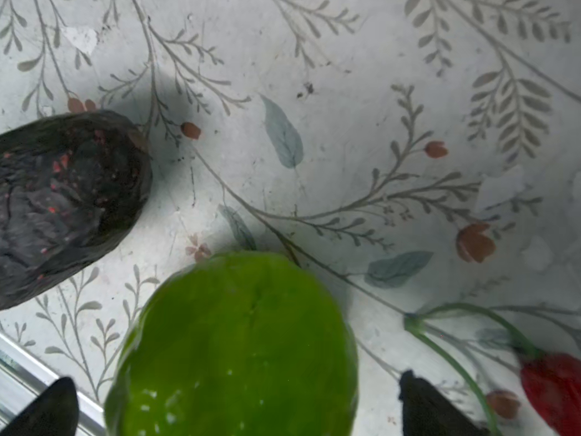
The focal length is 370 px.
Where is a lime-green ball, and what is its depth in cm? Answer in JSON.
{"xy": [236, 392], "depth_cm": 8.8}
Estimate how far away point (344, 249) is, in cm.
13.7
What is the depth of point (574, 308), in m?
0.121
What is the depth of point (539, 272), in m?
0.122
